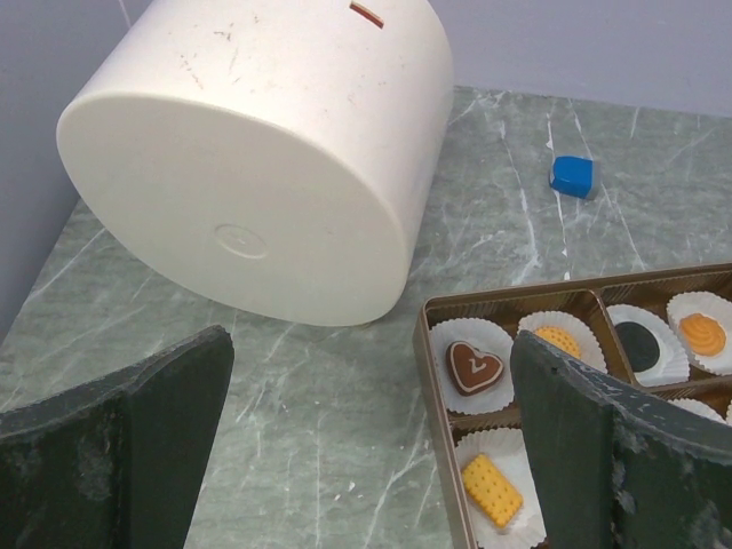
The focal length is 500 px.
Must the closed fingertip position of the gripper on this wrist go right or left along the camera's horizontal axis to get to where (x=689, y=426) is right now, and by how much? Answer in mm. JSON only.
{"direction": "right", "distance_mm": 50}

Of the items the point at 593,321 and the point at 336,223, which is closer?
the point at 336,223

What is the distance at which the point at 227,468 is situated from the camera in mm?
383

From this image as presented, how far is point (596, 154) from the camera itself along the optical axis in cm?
57.5

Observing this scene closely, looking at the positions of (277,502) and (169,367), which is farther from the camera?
(277,502)

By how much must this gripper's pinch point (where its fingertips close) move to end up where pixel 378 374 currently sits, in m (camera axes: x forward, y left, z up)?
(0.276, -0.010, -0.068)

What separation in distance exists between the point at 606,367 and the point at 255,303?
301mm

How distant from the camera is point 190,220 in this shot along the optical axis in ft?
1.082

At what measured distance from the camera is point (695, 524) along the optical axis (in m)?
0.059

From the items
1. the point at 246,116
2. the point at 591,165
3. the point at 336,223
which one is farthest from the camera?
the point at 591,165

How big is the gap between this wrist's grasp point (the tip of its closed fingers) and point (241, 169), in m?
0.159

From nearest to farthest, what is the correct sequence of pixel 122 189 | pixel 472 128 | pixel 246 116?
pixel 246 116
pixel 122 189
pixel 472 128

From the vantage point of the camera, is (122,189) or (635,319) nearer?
(122,189)

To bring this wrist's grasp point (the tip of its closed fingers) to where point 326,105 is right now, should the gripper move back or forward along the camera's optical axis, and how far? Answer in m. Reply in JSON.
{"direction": "forward", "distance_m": 0.104}

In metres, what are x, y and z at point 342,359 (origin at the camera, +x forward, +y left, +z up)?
(0.432, 0.020, -0.074)

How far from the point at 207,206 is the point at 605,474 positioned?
27.8 centimetres

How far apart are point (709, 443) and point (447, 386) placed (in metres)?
0.356

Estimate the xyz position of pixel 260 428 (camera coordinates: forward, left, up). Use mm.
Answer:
(399, 84, -124)

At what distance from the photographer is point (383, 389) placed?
419mm

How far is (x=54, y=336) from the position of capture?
0.436 m

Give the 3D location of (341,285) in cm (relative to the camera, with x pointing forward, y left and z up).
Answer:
(35.4, 1.7, -0.8)

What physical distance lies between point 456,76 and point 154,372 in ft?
1.991

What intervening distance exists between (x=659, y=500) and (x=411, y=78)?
281mm

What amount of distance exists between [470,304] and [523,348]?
283mm

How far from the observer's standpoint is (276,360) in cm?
43.0

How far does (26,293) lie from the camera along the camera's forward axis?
0.472 metres

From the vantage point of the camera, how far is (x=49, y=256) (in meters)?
0.480
